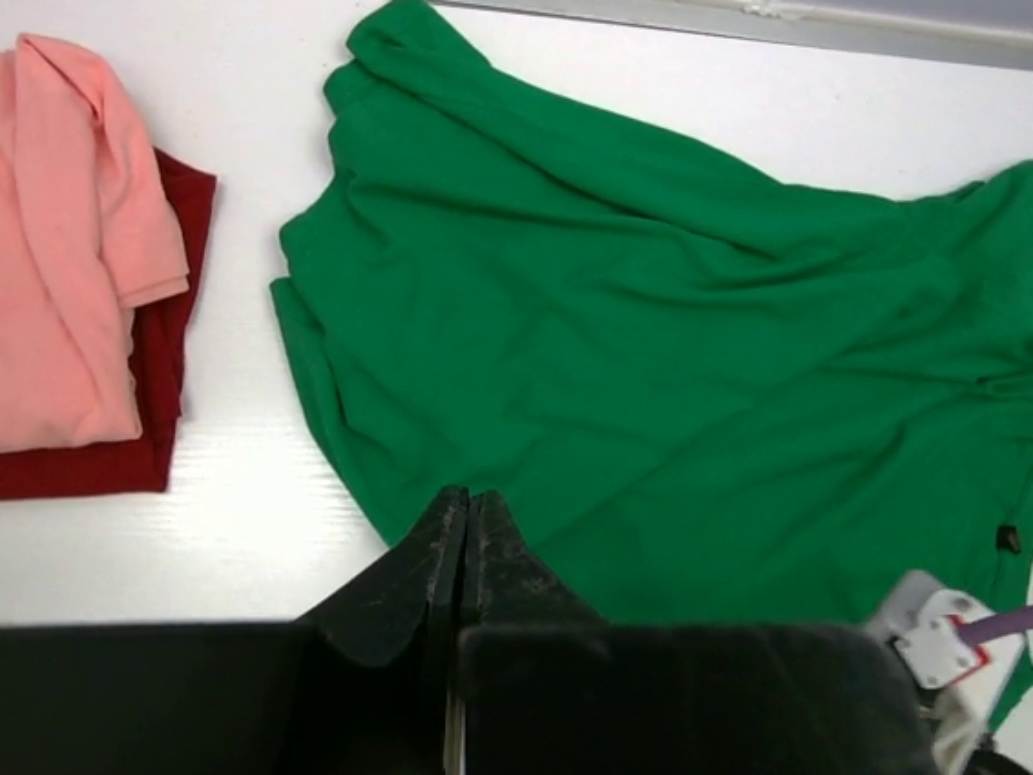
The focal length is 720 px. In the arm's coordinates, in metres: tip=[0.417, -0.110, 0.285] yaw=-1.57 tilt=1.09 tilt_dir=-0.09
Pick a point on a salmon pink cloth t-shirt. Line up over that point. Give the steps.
Salmon pink cloth t-shirt: at (44, 223)
Spot straight below the gripper: (416, 538)
Error right in the image ≈ -0.188 m
Error up in the image ≈ 0.152 m
Image right, in the arm's axes = (cos(yaw), sin(yaw)) = (cos(-1.57), sin(-1.57)) = (0.001, -1.000)
Image up, in the arm's axes = (-sin(yaw), cos(yaw)) = (1.000, 0.001)
Move = error right · image right + error up · image up = -0.188 · (0.001, -1.000) + 0.152 · (1.000, 0.001) = (0.152, 0.188) m
Goal = tip + move = (0.417, -0.110) + (0.152, 0.188) = (0.569, 0.078) m
Distance to move = √(0.152² + 0.188²) = 0.242 m
Lined up before the move (within 0.02 m)? 0.242 ≥ 0.02, so no
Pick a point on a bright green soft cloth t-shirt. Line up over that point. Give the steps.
Bright green soft cloth t-shirt: at (749, 396)
Spot straight below the gripper: (416, 538)
Error right in the image ≈ 0.202 m
Error up in the image ≈ 0.085 m
Image right, in the arm's axes = (cos(yaw), sin(yaw)) = (cos(-1.57), sin(-1.57)) = (0.001, -1.000)
Image up, in the arm's axes = (-sin(yaw), cos(yaw)) = (1.000, 0.001)
Move = error right · image right + error up · image up = 0.202 · (0.001, -1.000) + 0.085 · (1.000, 0.001) = (0.085, -0.202) m
Goal = tip + move = (0.417, -0.110) + (0.085, -0.202) = (0.502, -0.312) m
Distance to move = √(0.085² + (-0.202)²) = 0.219 m
Lined up before the move (within 0.02 m)? 0.219 ≥ 0.02, so no
